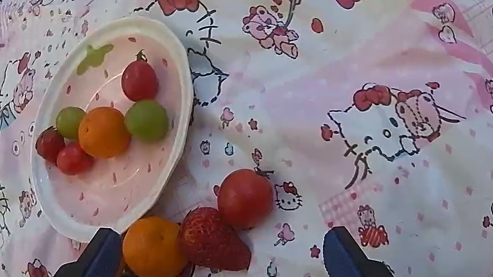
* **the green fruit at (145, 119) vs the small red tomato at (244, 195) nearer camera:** The small red tomato.
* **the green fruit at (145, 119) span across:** 3 cm.
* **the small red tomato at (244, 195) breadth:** 3 cm.
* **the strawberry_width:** 4 cm.
